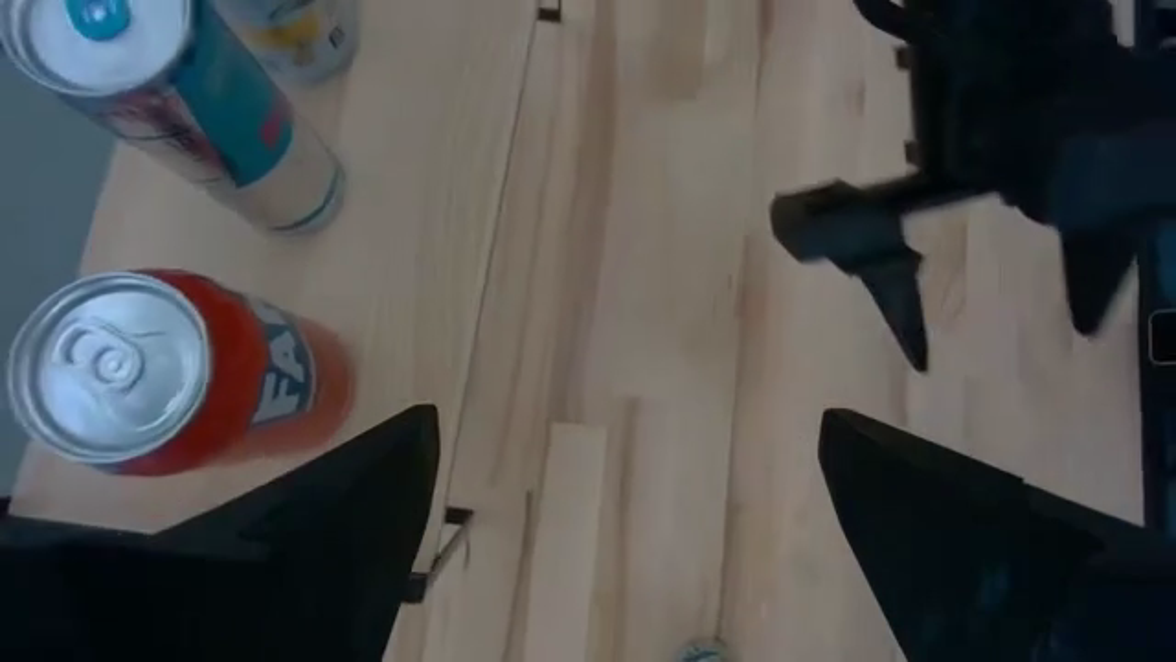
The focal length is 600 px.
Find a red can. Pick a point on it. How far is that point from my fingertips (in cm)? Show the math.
Where the fingertips would meet: at (647, 441), depth ≈ 11.0 cm
Red can: at (169, 370), depth ≈ 16.8 cm
Ahead = object depth - fingertip depth = 16.8 - 11.0 = 5.8 cm
Right of the fingertips ≈ -13.0 cm
Down from the fingertips ≈ -1.0 cm
Distance = √(ahead² + right² + down²) = √(5.8² + (-13.0)² + (-1.0)²) = 14.3 cm
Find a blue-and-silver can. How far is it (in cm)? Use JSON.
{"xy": [144, 61], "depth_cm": 16.8}
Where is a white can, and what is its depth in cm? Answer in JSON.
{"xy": [300, 34], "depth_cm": 27.1}
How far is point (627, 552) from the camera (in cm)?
42.9
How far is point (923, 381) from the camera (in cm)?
46.4
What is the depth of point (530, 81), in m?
0.470
